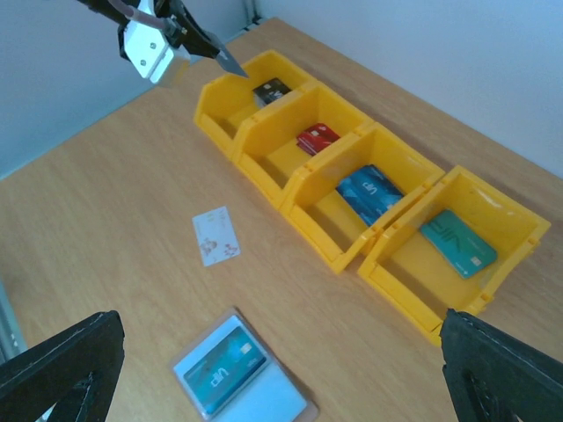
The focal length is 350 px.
**What is the projected distance from the fingertips to the thin credit card located at (215,378) along the approach direction?
1: 9.3 centimeters
2: 42.7 centimeters
3: 91.6 centimeters
4: 19.9 centimeters**
4

**Should the end effector go left or right so it's aligned with the thin credit card located at (215,378)?
1: left
2: right**
1

**In the end effector frame, what up/down move lines me up with the thin credit card located at (215,378)?
1: down: 27.6 centimeters
2: up: 27.6 centimeters**
1

